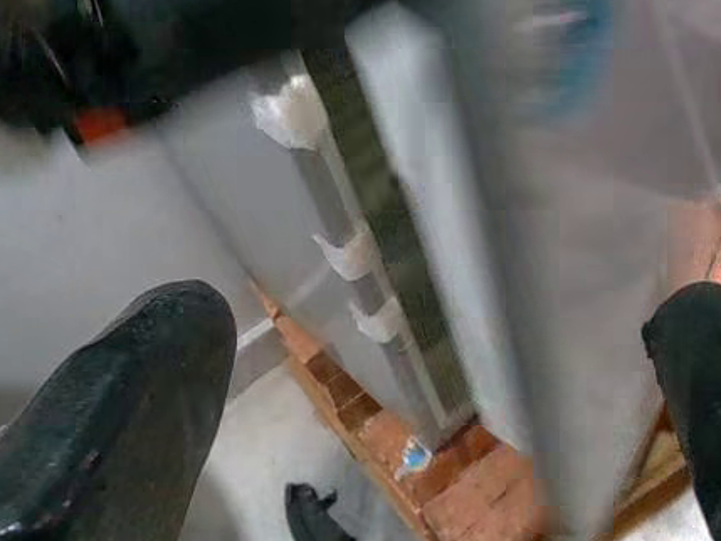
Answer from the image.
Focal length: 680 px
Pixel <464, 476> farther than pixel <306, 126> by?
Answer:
From the camera, pixel <464, 476> is more distant than pixel <306, 126> by 15.5 inches.
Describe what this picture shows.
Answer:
A blurry, tilted view between two dark gripper fingers shows a grey strip with white wrappings beside pale panels, above a row of reddish-orange blocks and a pale floor.
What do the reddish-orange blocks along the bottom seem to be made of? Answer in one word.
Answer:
Brick
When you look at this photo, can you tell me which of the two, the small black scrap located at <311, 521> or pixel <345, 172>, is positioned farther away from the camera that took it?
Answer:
Comparing how far the small black scrap located at <311, 521> and pixel <345, 172> are from the camera, the farther is the small black scrap located at <311, 521>.
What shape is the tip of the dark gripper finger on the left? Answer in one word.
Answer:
Rounded
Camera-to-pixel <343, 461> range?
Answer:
The scene depth at pixel <343, 461> is 37.4 inches.
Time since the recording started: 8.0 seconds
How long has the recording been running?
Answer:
8.0 seconds
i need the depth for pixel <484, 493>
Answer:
Along the camera's viewing axis, pixel <484, 493> is 28.7 inches out.
